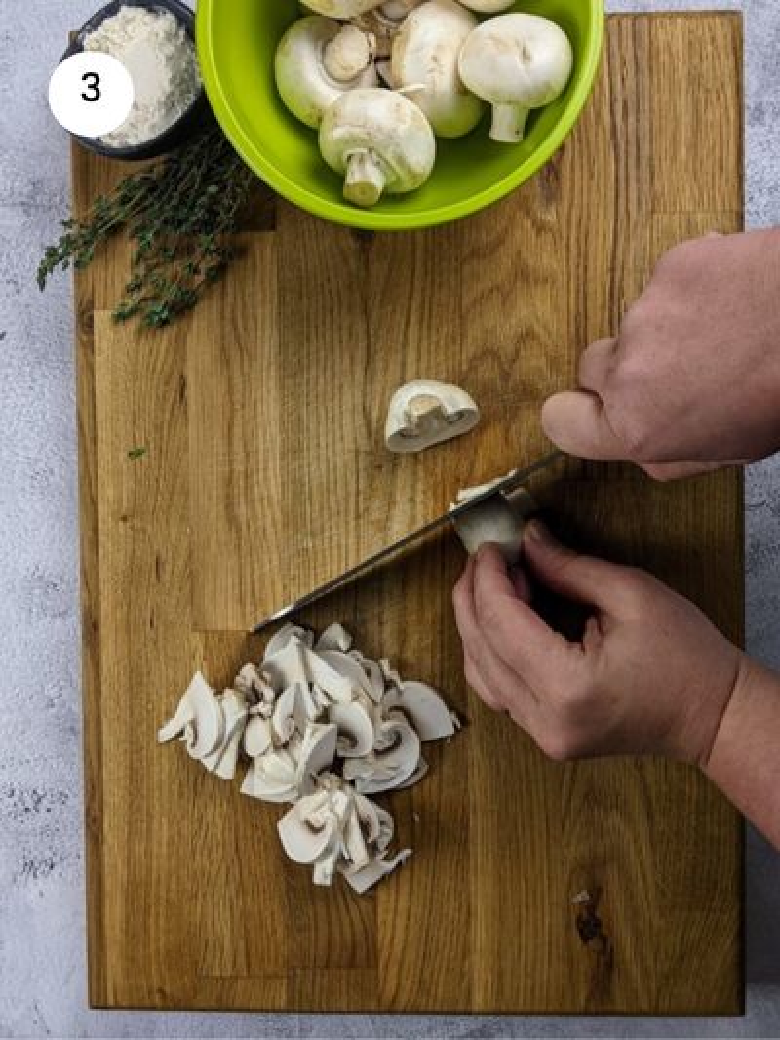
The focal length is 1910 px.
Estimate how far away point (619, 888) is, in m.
1.020
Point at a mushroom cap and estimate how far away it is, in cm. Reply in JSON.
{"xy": [379, 137], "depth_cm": 91.6}
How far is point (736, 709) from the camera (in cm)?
95.8
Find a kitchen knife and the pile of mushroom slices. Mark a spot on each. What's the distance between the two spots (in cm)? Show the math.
Kitchen knife: pixel (412, 537), depth ≈ 98.7 cm
Pile of mushroom slices: pixel (318, 746), depth ≈ 99.2 cm
Difference in the image plane ≈ 11.9 cm
Depth difference = 99.2 - 98.7 = 0.5 cm
Distance = √(difference in the image plane² + depth difference²) = √(11.9² + 0.5²) = 11.9 cm
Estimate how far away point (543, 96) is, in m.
0.918
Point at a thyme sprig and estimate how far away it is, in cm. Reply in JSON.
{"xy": [164, 229], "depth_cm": 100.0}
